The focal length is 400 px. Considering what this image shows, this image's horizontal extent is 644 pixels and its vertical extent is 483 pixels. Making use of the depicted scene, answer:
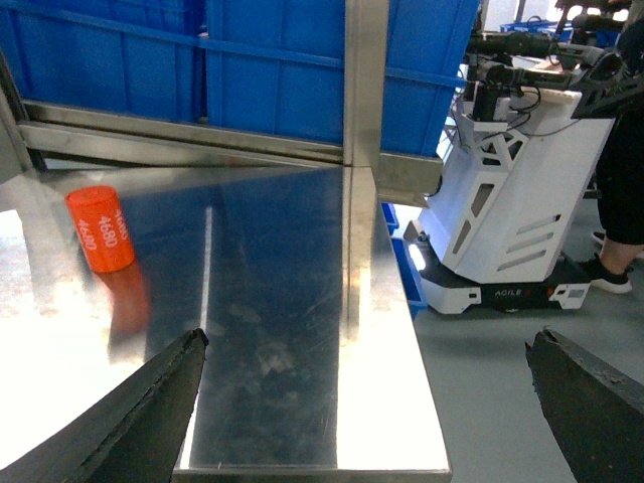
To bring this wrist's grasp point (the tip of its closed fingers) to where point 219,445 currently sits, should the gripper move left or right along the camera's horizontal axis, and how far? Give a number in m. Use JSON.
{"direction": "left", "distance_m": 0.080}

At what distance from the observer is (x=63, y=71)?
0.78 m

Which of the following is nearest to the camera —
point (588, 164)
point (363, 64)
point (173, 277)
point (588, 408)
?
point (588, 408)

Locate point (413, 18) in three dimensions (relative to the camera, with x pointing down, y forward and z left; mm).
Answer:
(-398, 688, -146)

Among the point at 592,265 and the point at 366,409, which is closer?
the point at 366,409

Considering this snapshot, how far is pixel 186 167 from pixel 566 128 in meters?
1.17

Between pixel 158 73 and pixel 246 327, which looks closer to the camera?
pixel 246 327

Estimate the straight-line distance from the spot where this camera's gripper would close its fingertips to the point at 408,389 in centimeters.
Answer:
22.5

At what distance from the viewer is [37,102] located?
75.2 cm

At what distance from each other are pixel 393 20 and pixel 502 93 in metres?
0.56

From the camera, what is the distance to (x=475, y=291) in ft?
5.01

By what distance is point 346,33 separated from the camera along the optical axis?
0.63m

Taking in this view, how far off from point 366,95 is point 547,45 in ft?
2.19

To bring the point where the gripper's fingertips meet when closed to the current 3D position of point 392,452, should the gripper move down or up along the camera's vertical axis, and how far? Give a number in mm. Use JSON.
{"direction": "down", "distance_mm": 108}

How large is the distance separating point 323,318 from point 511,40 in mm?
1025

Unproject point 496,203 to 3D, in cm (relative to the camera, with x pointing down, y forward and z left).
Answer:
(-16.7, 143.8, -60.3)

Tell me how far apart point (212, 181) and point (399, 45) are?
0.41 meters

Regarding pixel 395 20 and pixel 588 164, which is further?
pixel 588 164

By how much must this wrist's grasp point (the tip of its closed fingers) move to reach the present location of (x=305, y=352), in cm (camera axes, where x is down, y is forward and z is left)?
(6.3, 23.7, 2.8)

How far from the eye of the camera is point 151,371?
8.5cm

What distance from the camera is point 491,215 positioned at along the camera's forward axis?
1.46m

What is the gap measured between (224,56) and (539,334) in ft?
2.50

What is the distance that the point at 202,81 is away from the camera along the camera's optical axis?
2.681 ft

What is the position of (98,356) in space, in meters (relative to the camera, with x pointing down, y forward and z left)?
(0.088, 0.332, 0.190)

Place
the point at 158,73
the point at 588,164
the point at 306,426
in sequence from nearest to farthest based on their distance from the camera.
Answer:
the point at 306,426 → the point at 158,73 → the point at 588,164

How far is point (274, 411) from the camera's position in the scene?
0.29m

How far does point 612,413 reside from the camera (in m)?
0.07
